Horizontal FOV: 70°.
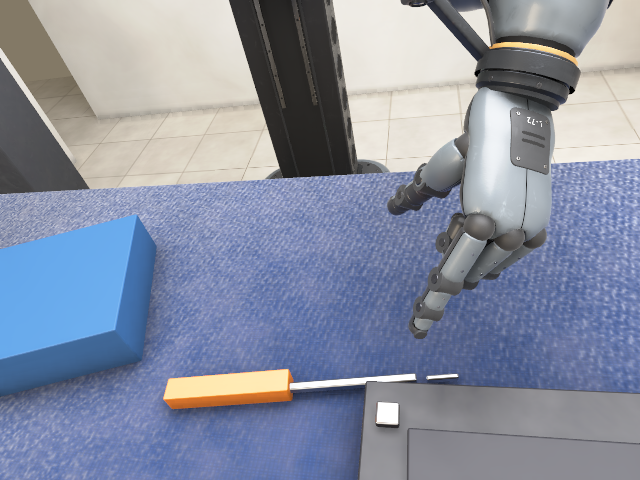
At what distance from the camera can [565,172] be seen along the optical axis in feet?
1.878

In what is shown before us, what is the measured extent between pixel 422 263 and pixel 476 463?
0.237 metres

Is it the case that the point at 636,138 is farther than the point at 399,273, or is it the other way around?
the point at 636,138

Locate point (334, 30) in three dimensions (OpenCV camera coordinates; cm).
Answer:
(3.4, -49.3, 107.8)

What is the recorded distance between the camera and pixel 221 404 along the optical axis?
1.416 ft

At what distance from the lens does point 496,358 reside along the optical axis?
1.371 feet

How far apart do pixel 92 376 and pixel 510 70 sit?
0.484 metres

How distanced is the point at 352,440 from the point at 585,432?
0.579 feet

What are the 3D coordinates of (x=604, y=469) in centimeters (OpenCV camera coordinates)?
(18.3, 14.8, 29.5)

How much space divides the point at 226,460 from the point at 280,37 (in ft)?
3.008

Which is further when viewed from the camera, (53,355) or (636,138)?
(636,138)

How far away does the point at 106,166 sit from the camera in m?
2.205

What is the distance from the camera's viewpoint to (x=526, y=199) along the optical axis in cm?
28.9

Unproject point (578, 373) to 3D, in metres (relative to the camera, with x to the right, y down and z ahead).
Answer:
(0.223, 0.115, 0.395)

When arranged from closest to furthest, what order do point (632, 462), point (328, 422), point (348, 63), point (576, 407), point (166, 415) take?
point (632, 462) → point (576, 407) → point (328, 422) → point (166, 415) → point (348, 63)

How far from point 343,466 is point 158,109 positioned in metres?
2.456

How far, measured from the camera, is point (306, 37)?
103.2 cm

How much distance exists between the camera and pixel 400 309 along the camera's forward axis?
475 millimetres

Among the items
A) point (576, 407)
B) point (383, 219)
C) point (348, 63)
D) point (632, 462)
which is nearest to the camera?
point (632, 462)

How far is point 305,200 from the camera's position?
2.062 ft

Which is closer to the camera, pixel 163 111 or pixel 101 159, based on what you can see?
pixel 101 159

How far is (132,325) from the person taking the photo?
19.17 inches

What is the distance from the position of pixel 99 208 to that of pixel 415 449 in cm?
59.3
